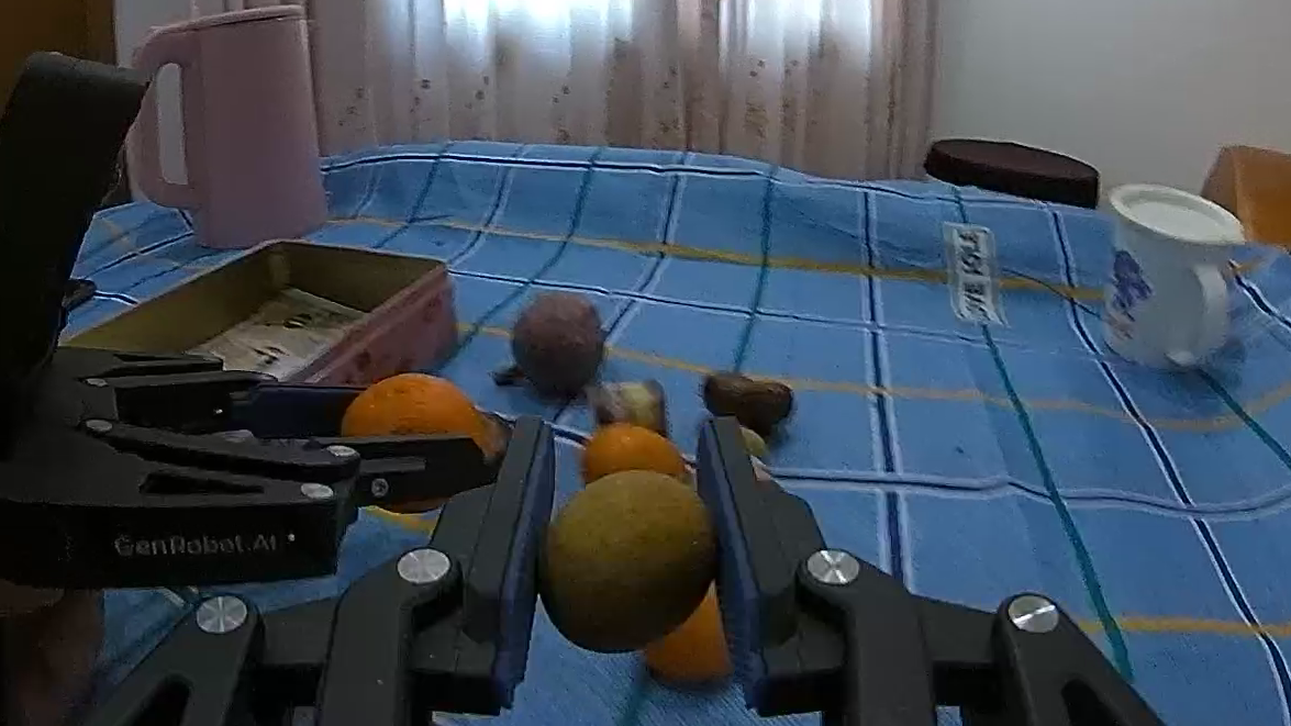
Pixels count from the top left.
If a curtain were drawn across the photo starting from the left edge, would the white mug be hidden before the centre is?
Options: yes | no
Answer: no
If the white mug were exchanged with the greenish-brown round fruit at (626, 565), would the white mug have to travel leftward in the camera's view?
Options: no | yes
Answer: yes
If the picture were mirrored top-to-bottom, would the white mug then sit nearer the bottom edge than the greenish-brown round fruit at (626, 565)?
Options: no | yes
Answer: yes
